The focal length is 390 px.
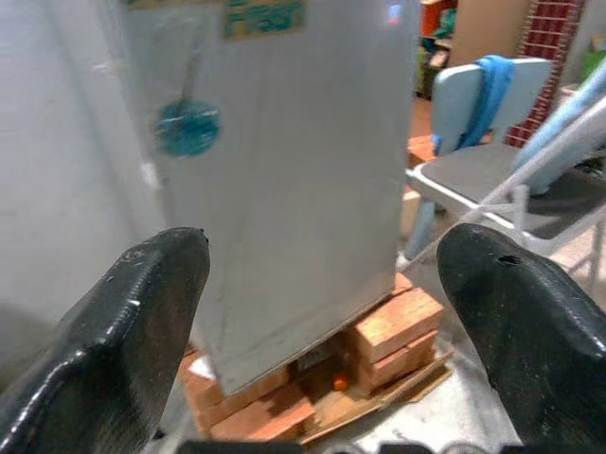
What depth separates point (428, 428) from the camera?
0.86 meters

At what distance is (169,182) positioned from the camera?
465 millimetres

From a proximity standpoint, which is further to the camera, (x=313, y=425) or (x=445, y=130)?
(x=445, y=130)

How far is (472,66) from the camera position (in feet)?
3.24

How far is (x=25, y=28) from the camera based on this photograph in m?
0.71

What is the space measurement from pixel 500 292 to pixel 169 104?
0.42 m

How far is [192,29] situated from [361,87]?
0.27m

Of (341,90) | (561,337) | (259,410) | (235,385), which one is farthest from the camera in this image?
(259,410)

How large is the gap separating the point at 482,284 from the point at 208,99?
42.5cm

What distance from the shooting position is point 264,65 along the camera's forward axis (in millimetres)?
470

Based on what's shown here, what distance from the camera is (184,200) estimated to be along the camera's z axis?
0.49 m

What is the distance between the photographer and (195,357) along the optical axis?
2.677ft

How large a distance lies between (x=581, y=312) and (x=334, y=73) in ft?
1.75

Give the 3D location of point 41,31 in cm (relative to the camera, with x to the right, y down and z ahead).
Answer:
(-49.8, -37.3, 72.7)

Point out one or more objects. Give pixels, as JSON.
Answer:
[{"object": "fridge", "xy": [284, 169]}]

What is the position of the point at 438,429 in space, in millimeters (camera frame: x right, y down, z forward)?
(304, 457, 861)

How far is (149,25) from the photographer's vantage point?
0.38m

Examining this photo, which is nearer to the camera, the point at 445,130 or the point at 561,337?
the point at 561,337
